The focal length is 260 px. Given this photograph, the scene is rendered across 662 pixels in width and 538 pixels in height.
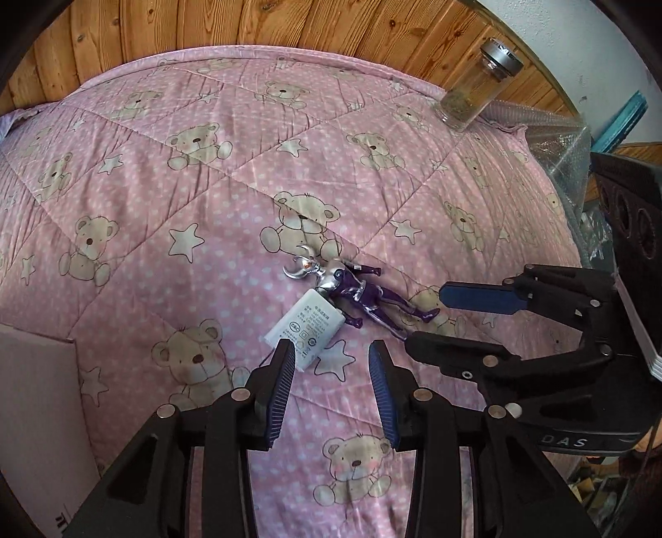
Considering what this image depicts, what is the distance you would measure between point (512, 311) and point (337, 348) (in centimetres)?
11.8

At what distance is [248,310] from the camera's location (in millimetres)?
156

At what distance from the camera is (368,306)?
17.0 centimetres

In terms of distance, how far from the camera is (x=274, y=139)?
0.207 m

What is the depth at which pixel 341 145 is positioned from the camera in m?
0.228

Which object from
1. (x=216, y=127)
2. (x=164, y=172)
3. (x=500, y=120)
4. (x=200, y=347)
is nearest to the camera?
(x=200, y=347)

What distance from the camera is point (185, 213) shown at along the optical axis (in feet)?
0.528

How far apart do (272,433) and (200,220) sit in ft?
0.496

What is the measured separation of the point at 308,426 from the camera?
0.471 ft

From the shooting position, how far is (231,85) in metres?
0.218

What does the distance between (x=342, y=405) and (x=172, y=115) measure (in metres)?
0.307

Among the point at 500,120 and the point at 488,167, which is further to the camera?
the point at 500,120

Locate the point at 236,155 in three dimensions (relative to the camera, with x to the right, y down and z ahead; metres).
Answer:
(-0.082, -0.107, 0.189)

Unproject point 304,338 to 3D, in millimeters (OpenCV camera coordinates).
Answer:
(-15, 33, 143)

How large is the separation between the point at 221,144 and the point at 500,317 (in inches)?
12.66

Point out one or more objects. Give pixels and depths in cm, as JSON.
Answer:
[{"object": "white charger", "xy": [306, 328], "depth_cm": 14.6}]

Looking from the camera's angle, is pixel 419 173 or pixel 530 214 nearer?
pixel 419 173

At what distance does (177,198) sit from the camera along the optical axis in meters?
0.162
